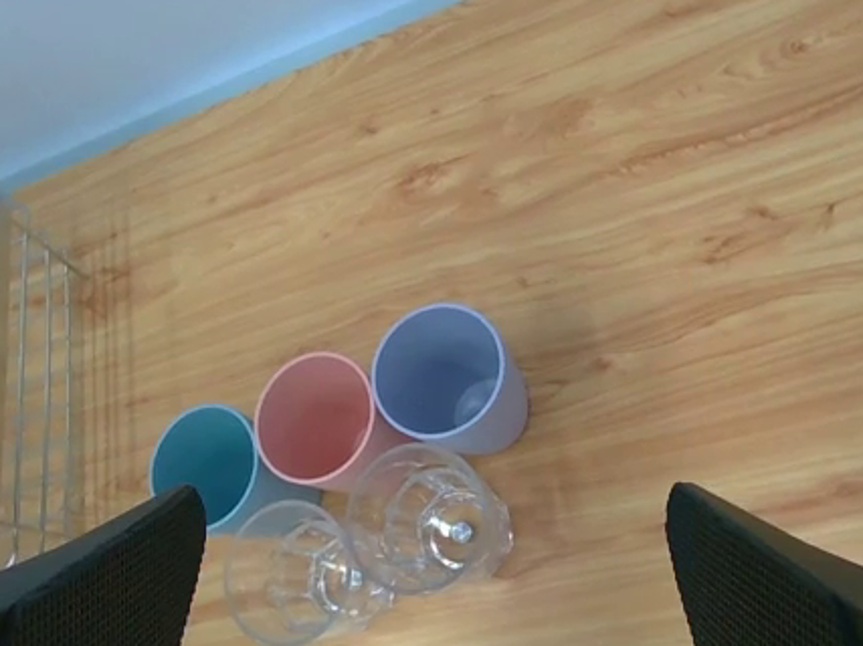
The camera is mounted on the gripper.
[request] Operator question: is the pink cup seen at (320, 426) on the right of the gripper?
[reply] no
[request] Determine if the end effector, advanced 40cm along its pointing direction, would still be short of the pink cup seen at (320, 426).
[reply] no
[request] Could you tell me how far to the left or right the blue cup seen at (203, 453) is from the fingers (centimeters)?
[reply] 15.2cm left
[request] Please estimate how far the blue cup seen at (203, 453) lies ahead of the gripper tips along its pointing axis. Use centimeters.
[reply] about 21.5cm
